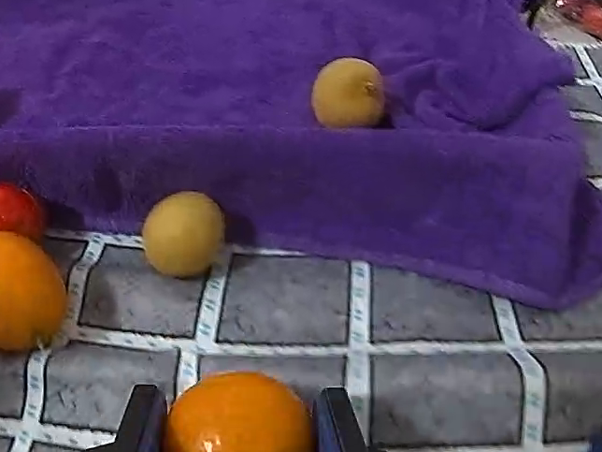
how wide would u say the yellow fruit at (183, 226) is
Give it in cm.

About 2.4 cm, judging by the image.

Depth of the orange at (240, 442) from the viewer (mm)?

About 100 mm from the camera.

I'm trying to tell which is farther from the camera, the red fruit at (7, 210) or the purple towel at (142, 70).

The purple towel is the farther one.

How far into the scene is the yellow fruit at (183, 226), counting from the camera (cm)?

I'd estimate 16.3 cm.

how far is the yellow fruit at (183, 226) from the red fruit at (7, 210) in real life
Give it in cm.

Roughly 5.7 cm in a straight line.

